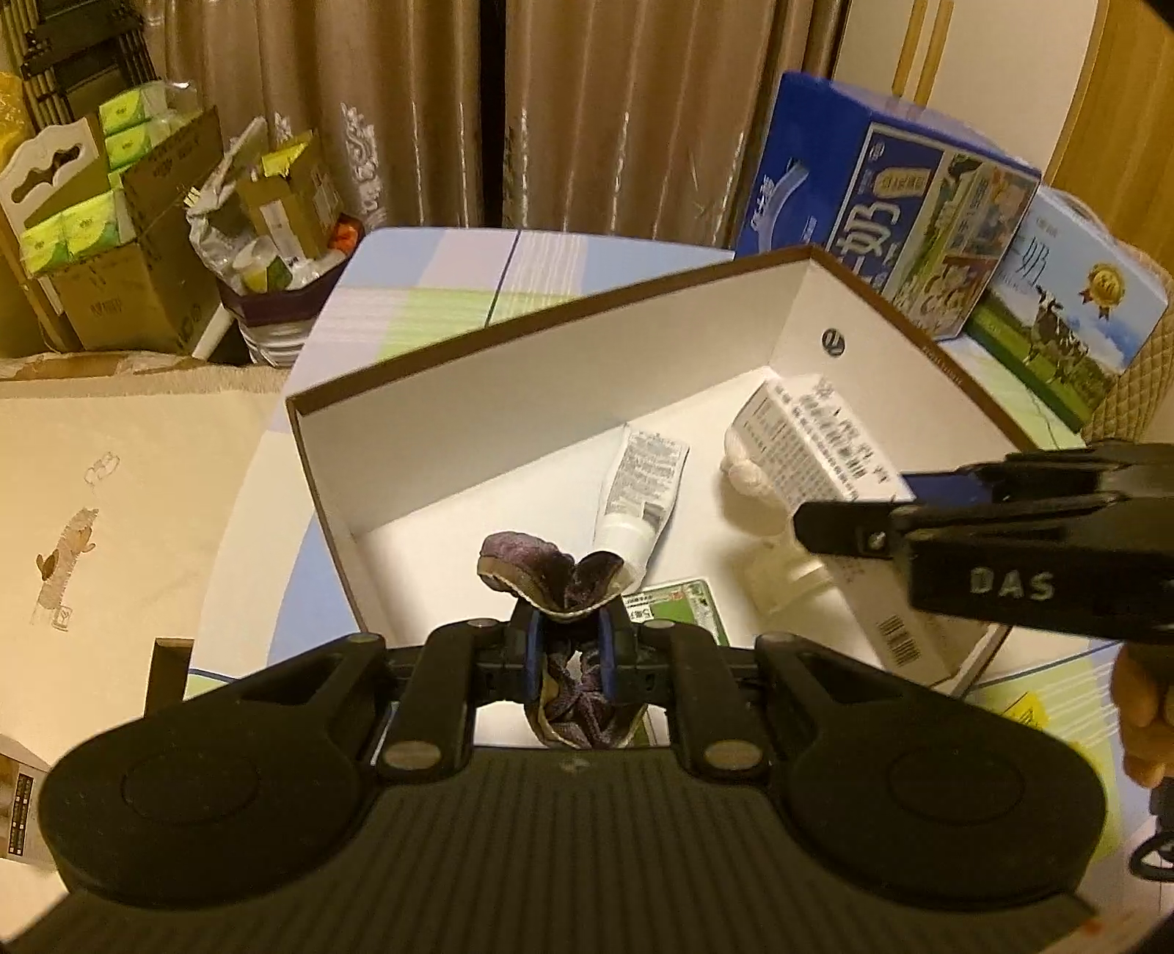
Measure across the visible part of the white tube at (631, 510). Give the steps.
Actual size: about 3.9 cm
Endpoints: (600, 500), (665, 522)
Size in the image = sqrt((665 - 600)^2 + (522 - 500)^2) = 69 px
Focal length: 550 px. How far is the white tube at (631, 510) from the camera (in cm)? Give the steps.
Depth = focal length * actual size / size in the image = 550 * 3.9 / 69 = 31.1 cm
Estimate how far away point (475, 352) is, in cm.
24.8
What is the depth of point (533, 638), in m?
0.106
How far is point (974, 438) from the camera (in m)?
0.273
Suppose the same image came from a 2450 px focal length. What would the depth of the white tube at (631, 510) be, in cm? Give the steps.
Depth = focal length * actual size / size in the image = 2450 * 3.9 / 69 = 138.5 cm
